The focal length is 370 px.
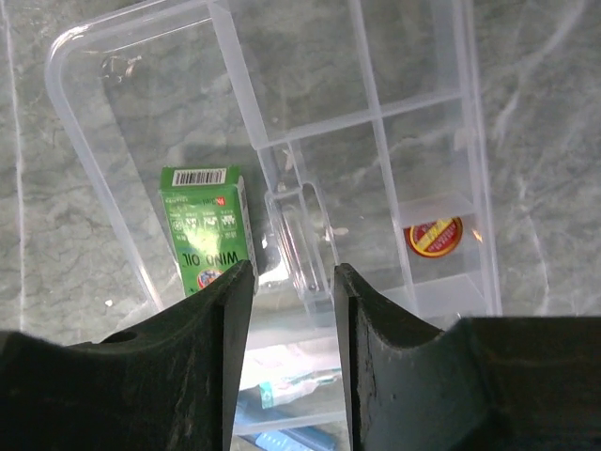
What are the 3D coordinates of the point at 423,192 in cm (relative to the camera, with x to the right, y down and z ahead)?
(5.4, -1.4, 17.1)

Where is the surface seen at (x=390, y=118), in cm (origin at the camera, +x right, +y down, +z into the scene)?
(3.6, -4.5, 16.0)

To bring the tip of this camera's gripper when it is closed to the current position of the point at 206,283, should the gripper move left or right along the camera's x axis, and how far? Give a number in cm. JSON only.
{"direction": "left", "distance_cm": 4.3}

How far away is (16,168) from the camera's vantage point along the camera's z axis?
178 millimetres

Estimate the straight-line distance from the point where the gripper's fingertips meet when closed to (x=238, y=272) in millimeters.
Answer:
30

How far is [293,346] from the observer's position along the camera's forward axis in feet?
0.67

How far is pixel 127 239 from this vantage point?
18.9 cm

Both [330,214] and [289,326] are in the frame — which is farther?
[289,326]

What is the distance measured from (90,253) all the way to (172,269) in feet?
0.14

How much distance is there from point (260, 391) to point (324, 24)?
0.612 feet

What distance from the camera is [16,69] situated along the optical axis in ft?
0.53

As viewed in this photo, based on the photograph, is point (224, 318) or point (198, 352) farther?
point (224, 318)

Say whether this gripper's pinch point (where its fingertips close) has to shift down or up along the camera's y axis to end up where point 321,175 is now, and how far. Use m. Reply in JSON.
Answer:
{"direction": "up", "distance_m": 0.039}

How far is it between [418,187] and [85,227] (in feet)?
0.55

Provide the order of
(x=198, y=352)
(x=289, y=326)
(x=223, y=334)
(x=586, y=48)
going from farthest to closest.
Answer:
1. (x=289, y=326)
2. (x=586, y=48)
3. (x=223, y=334)
4. (x=198, y=352)

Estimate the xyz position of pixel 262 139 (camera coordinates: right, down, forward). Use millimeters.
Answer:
(-20, -38, 167)

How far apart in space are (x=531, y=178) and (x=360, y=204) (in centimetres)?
7.8

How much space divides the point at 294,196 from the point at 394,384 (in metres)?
0.13

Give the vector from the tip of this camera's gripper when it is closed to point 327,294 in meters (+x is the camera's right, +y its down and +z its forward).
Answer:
(0.013, 0.021, 0.044)

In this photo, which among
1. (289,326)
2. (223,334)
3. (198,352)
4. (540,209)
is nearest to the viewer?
(198,352)

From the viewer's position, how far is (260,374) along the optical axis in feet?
0.66

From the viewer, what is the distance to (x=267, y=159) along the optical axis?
6.67 inches

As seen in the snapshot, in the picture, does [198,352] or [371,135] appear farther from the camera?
[371,135]

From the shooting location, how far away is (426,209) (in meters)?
0.17

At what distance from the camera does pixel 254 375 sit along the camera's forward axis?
0.20 m

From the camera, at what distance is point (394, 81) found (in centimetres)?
15.5

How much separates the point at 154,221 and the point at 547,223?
0.626 feet
